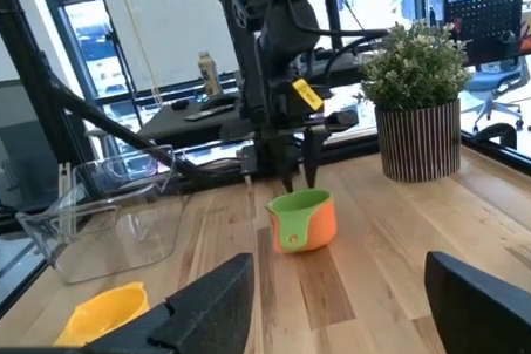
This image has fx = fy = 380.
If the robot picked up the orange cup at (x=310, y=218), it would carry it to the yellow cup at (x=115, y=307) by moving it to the left in the frame.
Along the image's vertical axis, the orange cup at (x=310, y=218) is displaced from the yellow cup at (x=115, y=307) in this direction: up.
